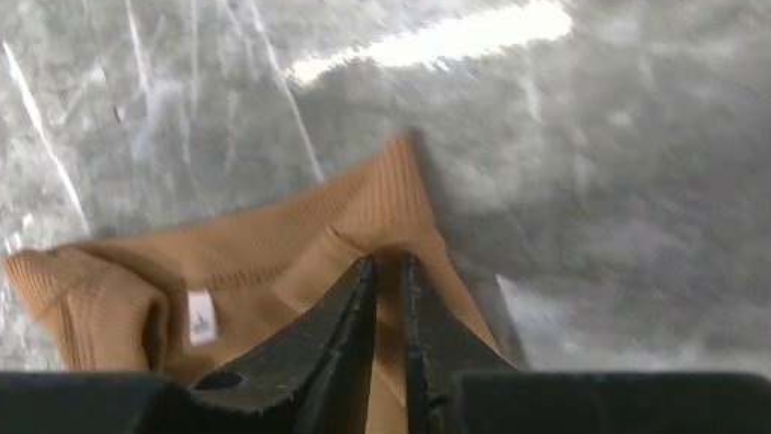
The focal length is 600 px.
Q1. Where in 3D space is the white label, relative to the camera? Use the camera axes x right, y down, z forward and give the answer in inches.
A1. (-2.6, 1.6, 7.6)

